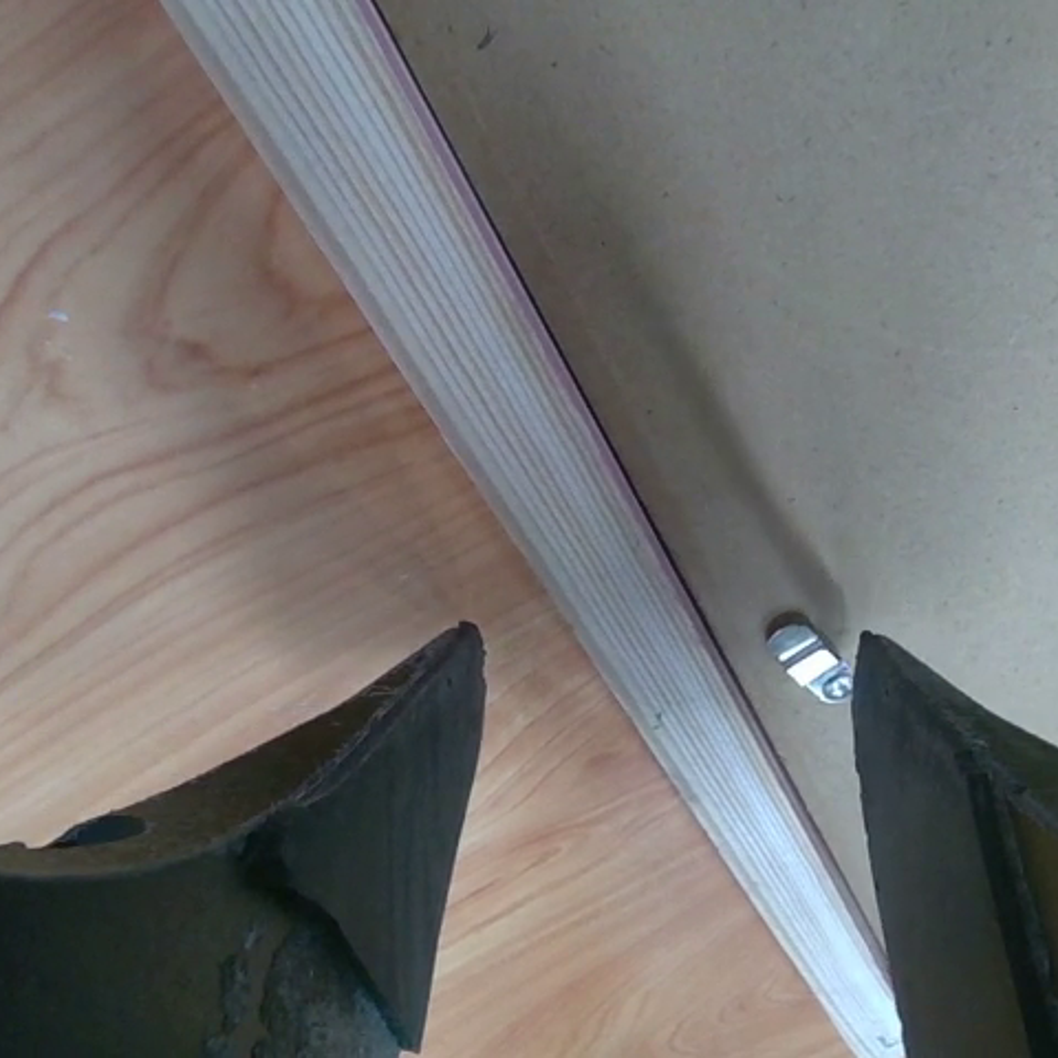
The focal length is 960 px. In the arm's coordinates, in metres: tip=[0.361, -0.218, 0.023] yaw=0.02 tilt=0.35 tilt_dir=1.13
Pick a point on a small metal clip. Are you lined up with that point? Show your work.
Small metal clip: at (803, 649)
Going straight down, the gripper lands at: (656, 615)
Error right in the image: about 0.027 m
Error up in the image: about -0.012 m
Image right, in the arm's axes = (cos(yaw), sin(yaw)) = (cos(0.02), sin(0.02)) = (1.000, 0.020)
Image up, in the arm's axes = (-sin(yaw), cos(yaw)) = (-0.020, 1.000)
Move = error right * image right + error up * image up = 0.027 * (1.000, 0.020) + (-0.012) * (-0.020, 1.000) = (0.027, -0.011) m
New position = tip + move = (0.361, -0.218) + (0.027, -0.011) = (0.388, -0.229) m
Distance to move = sqrt(0.027^2 + (-0.011)^2) = 0.029 m
Lined up (within 0.02 m)? 0.029 >= 0.02, so no
